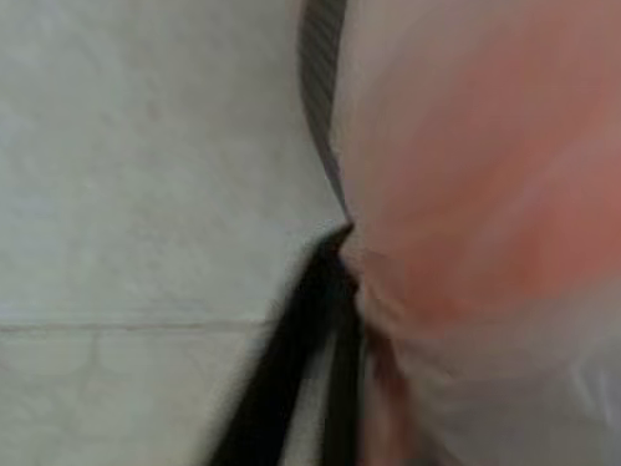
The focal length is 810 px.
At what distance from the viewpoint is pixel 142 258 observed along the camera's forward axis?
1.162ft

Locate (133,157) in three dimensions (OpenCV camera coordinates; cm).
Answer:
(-6.8, -3.0, 33.8)

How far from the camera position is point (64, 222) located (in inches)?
13.49

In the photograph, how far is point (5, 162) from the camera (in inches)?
13.02

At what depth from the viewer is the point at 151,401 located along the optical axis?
379 millimetres

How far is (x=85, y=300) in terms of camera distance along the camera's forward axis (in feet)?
1.166

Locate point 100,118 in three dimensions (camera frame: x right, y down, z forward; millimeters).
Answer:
(-79, -43, 330)

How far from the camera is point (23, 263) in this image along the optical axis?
345 mm

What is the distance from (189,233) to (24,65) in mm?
88

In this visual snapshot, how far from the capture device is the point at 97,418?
37.7 cm

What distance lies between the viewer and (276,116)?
342 mm

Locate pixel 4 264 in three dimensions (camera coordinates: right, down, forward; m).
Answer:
(-0.120, 0.013, 0.344)

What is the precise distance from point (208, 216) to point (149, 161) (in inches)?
1.29

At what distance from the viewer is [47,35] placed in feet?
1.040

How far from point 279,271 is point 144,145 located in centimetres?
7.9
